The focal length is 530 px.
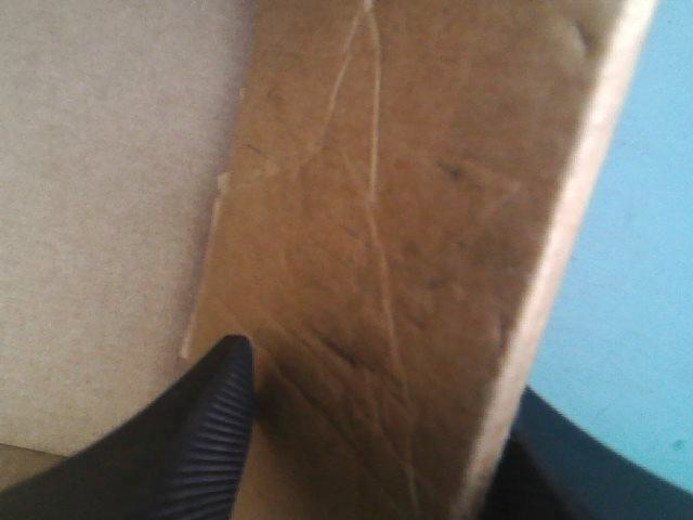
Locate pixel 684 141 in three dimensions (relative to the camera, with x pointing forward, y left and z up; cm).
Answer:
(17.4, -11.0, 3.0)

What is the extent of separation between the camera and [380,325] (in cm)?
9.7

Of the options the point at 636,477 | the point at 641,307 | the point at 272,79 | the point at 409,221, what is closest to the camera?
the point at 636,477

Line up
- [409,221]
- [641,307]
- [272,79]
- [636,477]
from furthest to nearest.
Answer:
1. [641,307]
2. [272,79]
3. [409,221]
4. [636,477]

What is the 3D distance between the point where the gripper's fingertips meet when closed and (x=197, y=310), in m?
0.064

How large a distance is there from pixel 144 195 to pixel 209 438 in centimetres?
9.5

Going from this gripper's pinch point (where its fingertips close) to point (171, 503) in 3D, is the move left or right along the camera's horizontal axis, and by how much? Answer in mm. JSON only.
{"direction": "left", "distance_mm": 24}

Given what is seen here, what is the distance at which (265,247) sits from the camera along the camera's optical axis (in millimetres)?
131

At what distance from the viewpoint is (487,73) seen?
8.4cm

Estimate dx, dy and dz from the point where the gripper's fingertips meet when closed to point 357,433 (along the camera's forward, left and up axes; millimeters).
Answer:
(-23, -1, -5)

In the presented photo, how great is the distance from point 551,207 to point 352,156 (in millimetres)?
44

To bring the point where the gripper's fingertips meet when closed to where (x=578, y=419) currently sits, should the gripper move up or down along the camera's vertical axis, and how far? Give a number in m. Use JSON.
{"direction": "down", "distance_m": 0.034}

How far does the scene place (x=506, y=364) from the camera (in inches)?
3.06

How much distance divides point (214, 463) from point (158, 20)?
12.3cm

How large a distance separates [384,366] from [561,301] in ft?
0.356

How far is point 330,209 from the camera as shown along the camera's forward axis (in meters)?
0.111

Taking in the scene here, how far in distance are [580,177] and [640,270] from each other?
0.424 feet

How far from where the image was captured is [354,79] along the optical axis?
0.109 metres

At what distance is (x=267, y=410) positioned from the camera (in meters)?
0.122

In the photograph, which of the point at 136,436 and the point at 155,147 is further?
the point at 155,147

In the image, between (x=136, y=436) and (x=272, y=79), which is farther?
(x=272, y=79)

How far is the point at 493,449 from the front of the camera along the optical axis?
0.081 metres

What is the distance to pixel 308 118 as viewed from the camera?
0.399 ft

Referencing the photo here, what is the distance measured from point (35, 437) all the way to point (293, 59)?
0.483 feet

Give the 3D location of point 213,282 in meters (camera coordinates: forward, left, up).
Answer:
(0.154, 0.038, -0.014)

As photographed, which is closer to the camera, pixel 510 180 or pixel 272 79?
pixel 510 180

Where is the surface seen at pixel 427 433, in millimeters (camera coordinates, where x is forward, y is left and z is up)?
(87, -13, -32)
